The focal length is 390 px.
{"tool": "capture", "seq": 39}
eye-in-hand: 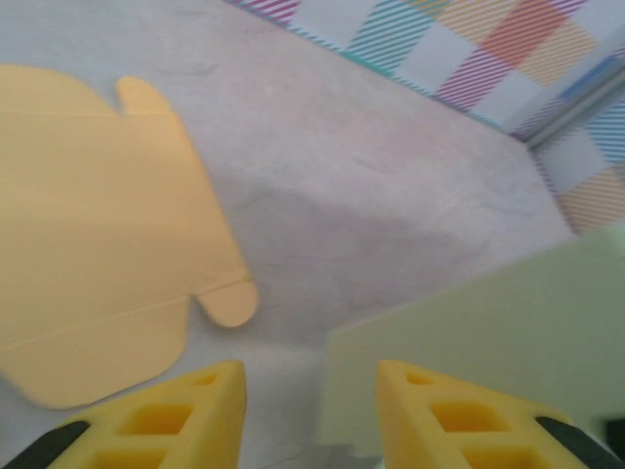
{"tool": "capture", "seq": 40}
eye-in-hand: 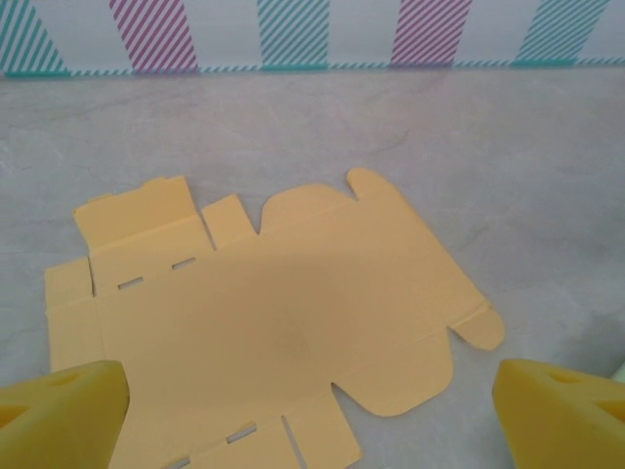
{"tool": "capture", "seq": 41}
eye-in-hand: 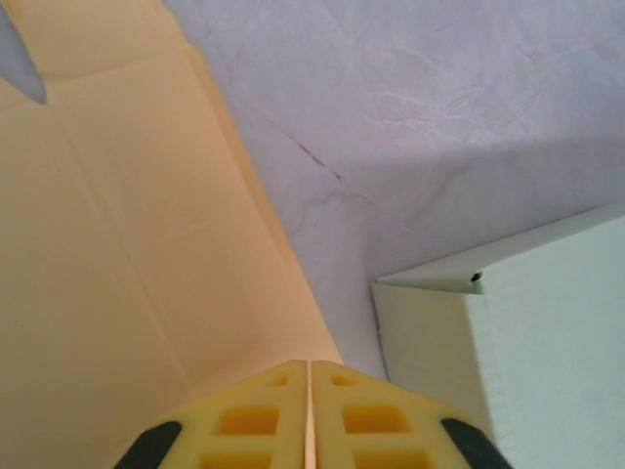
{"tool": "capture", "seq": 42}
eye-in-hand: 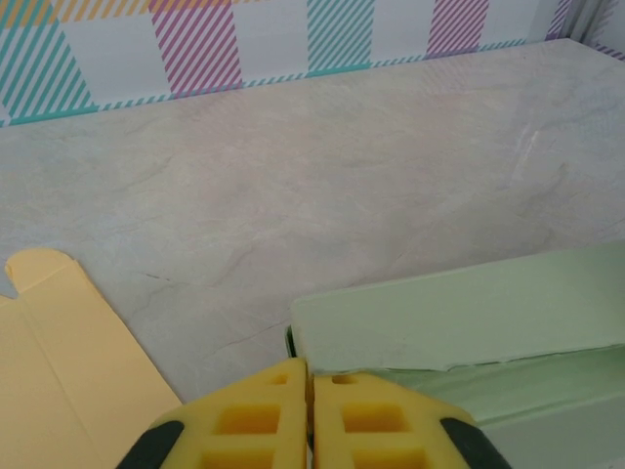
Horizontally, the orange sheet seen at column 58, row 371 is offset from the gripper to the left.
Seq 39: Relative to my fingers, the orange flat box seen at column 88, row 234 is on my left.
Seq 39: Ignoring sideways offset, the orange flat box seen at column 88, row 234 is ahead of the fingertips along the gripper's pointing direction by 12.8 cm.
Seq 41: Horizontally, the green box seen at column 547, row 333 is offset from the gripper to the right.
